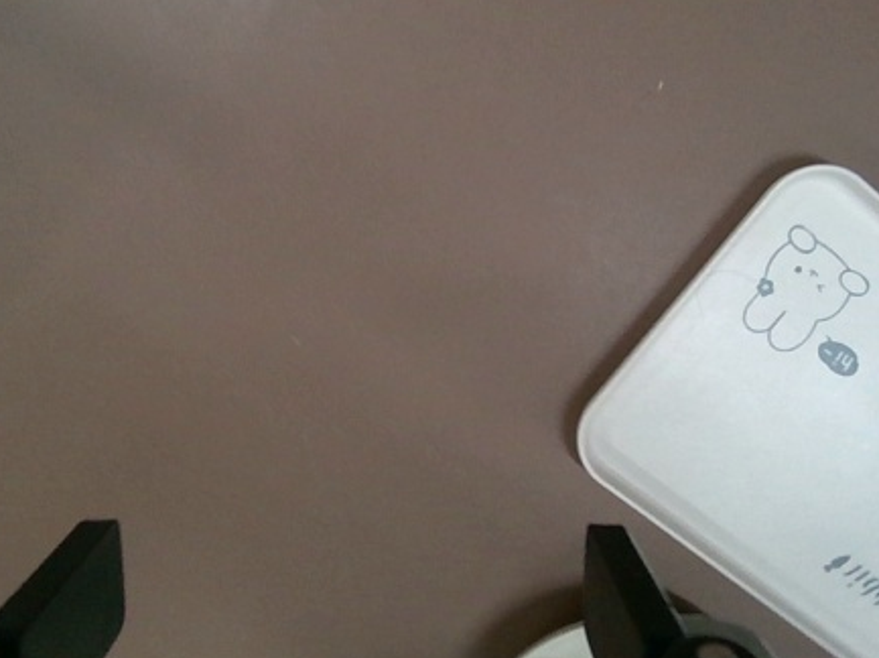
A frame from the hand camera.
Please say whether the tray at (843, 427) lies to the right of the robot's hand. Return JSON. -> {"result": true}
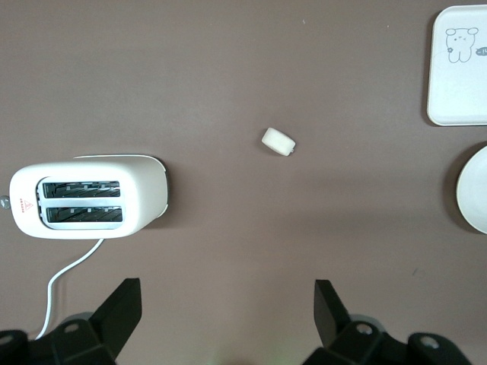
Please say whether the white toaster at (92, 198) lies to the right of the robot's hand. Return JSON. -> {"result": false}
